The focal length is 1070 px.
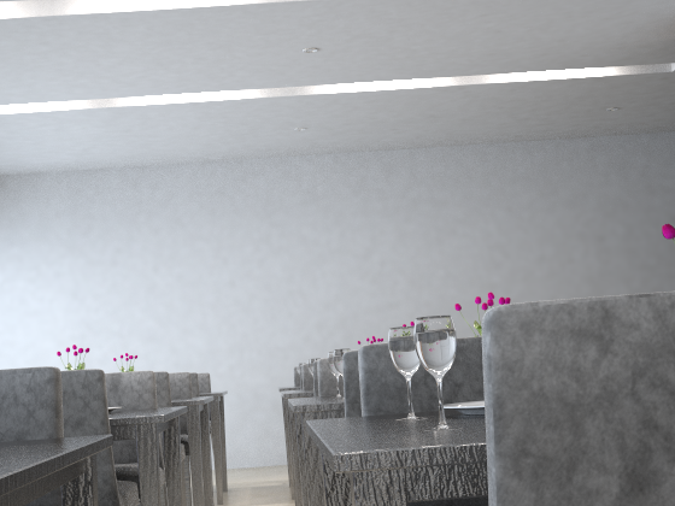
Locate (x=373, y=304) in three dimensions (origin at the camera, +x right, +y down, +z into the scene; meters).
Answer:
(0.29, 0.42, 8.74)

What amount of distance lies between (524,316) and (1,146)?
23.9 feet

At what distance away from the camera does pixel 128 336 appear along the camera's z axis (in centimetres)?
858

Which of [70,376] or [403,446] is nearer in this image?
[403,446]

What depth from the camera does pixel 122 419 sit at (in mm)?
2711

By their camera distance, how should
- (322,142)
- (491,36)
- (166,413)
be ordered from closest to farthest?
(166,413) → (491,36) → (322,142)

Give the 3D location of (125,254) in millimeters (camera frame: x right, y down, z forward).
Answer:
(-1732, 14, 8656)

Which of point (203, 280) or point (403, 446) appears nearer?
point (403, 446)

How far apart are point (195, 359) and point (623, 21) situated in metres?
4.39

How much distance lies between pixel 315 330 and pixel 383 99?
2.30 meters

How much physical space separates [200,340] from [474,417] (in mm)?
7195

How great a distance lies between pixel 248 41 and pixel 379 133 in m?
2.65

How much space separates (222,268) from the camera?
8.70 m

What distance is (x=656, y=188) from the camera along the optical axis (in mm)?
9008

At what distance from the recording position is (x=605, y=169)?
354 inches

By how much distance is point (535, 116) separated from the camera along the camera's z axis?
807 centimetres

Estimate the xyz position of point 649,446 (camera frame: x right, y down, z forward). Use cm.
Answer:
(25, 16, 88)

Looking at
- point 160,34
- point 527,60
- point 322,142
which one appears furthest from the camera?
point 322,142

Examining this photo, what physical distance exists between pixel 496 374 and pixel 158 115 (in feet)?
21.2

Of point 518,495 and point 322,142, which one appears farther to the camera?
point 322,142

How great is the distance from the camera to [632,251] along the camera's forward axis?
893 centimetres

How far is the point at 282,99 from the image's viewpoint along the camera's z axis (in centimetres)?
697

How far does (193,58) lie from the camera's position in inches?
233
